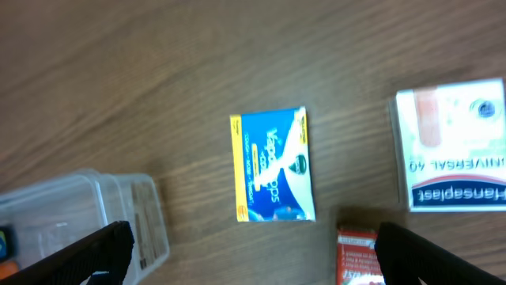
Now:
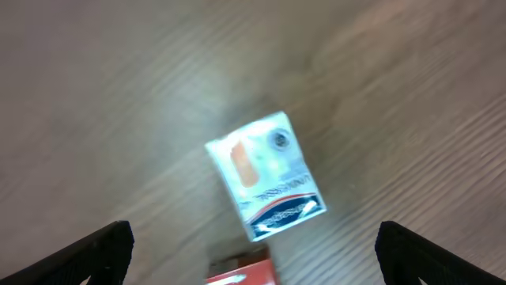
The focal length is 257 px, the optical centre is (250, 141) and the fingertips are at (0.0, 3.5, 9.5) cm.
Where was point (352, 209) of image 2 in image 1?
out of view
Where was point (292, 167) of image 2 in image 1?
[490, 145]
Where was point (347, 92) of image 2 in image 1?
out of view
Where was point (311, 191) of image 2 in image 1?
[502, 179]
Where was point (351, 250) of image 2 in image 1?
out of view
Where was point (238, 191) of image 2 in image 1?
[411, 147]
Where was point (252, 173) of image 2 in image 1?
[435, 135]
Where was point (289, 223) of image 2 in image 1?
[462, 206]
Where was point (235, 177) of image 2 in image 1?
[414, 131]
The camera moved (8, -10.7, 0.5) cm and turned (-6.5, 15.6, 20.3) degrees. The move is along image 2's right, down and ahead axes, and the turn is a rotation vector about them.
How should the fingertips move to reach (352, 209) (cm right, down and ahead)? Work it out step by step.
Same point in image 1: out of view, so can't triangulate
Depth: about 29.0 cm
Right of the camera = (x - centre x) * depth / focal length = (352 - 250) * 29.0 / 257 = 11.5 cm
Down from the camera = (y - centre y) * depth / focal length = (209 - 141) * 29.0 / 257 = 7.7 cm
Offset = (right, down, depth) - fingertips = (11.5, 7.7, 29.0) - (0.0, 3.5, 9.5) = (11.5, 4.2, 19.5) cm
Between the fingers? no
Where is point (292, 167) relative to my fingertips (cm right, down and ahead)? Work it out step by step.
Same point in image 1: (490, 145)
Lens distortion: small
Without the rotation = (490, 145) rotated by (6.5, -15.6, -20.3) degrees = (372, 58)
Shift in y = 58 - 167 = -109 px
Pixels from centre = 58 - 141 = -83 px
Depth = (focal length * move down - pixels from centre * move ahead) / shift = (257 * (-10.7) - (-83) * 0.5) / (-109) = (-2749.9 - (-41.5)) / (-109) = -2708.4 / (-109) = 24.8 cm
Right of the camera = (x - centre x) * depth / focal length = (292 - 250) * 24.8 / 257 = 4.1 cm
Down from the camera = (y - centre y) * depth / focal length = (167 - 141) * 24.8 / 257 = 2.5 cm
Offset = (right, down, depth) - fingertips = (4.1, 2.5, 24.8) - (0.0, 3.5, 9.5) = (4.1, -1.0, 15.3) cm
Between the fingers? no
